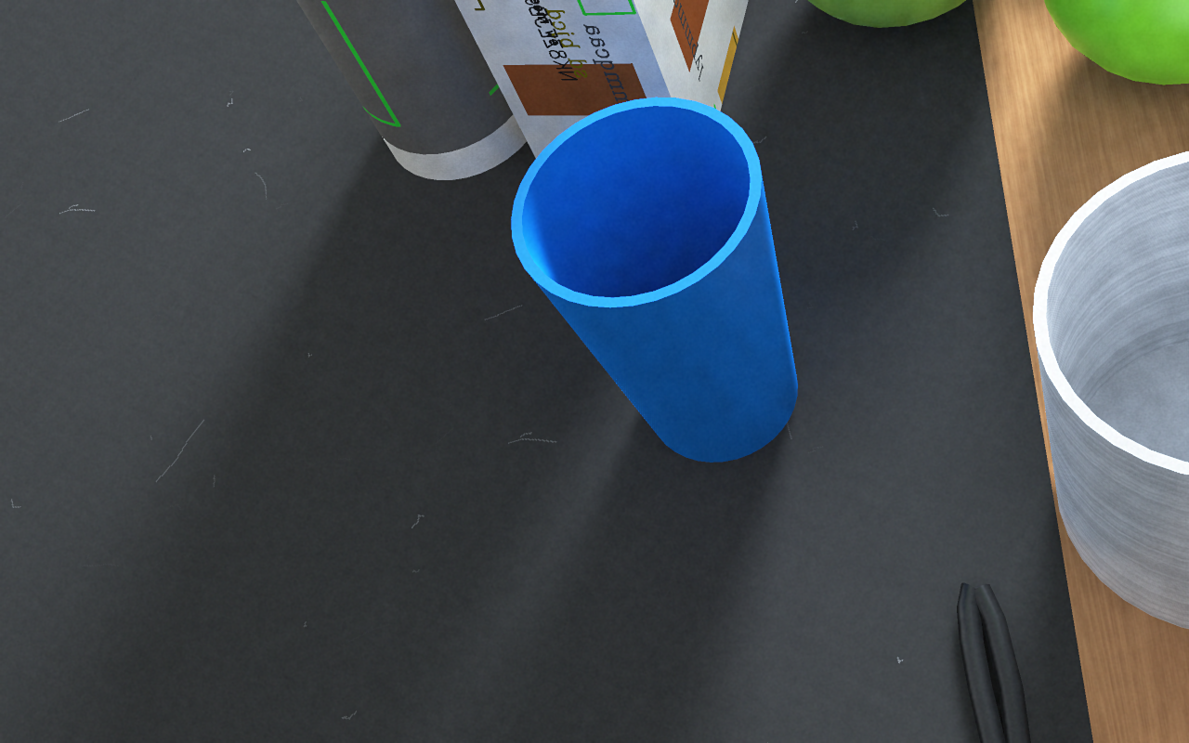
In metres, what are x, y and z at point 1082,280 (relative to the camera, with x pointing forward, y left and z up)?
(0.417, -0.124, 0.023)

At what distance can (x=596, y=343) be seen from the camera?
43.6 centimetres

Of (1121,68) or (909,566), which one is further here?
(1121,68)

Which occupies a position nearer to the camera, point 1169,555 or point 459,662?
point 1169,555

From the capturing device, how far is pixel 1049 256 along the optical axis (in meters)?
0.40

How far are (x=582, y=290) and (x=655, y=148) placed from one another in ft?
0.15

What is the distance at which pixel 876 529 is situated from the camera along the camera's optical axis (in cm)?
46.9

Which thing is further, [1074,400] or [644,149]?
[644,149]

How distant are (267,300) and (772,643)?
0.23 meters

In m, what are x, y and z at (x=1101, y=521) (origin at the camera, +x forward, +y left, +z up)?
(0.408, -0.126, -0.037)

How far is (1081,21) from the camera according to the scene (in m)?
0.49

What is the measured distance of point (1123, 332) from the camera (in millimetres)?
452

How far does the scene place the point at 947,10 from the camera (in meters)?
0.54

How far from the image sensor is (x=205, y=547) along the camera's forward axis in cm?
53.5

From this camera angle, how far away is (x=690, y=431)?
1.561ft

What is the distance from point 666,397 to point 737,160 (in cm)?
6.9

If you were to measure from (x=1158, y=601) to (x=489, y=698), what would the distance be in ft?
0.61
